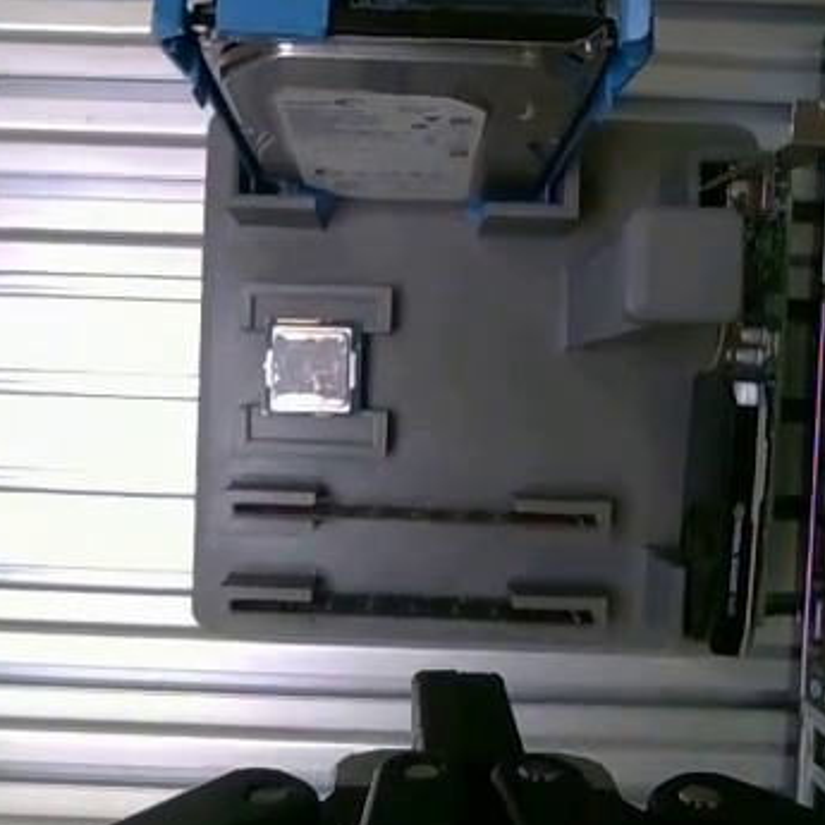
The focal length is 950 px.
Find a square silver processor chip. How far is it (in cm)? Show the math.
Location: (309, 362)
Opposite edges: (309, 412), (313, 323)
Size in the image = √((313 − 309)² + (412 − 323)²) = 89 px
Actual size ≈ 3.3 cm
Distance = focal length × actual size ÷ size in the image = 950 × 3.3 ÷ 89 = 35.2 cm
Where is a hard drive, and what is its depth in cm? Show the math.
Location: (395, 87)
Opposite edges: (180, 68), (610, 100)
Size in the image = √((610 − 180)² + (100 − 68)²) = 431 px
Actual size ≈ 11.2 cm
Distance = focal length × actual size ÷ size in the image = 950 × 11.2 ÷ 431 = 24.7 cm
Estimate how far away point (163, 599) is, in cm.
37.8
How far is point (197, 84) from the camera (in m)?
0.246
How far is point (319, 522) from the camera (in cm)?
36.4
